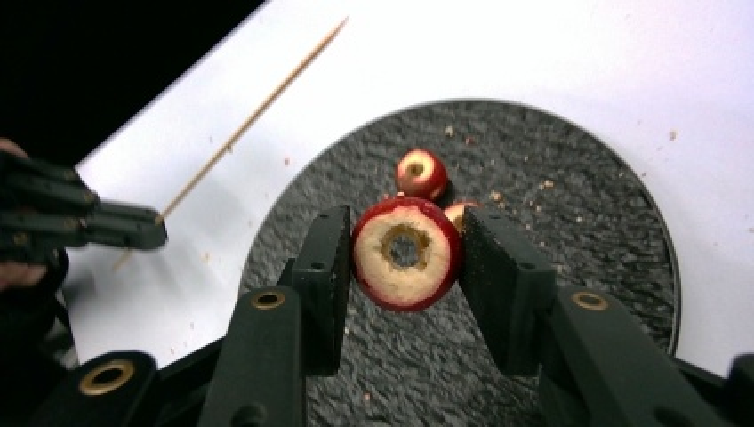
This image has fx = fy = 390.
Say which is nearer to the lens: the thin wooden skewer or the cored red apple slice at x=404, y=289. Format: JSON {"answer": "cored red apple slice"}
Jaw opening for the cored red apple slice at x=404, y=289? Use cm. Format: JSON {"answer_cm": 2.5}
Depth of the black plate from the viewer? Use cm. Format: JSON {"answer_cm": 17.0}
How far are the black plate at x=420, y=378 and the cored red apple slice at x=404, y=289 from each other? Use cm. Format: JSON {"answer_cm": 10.0}
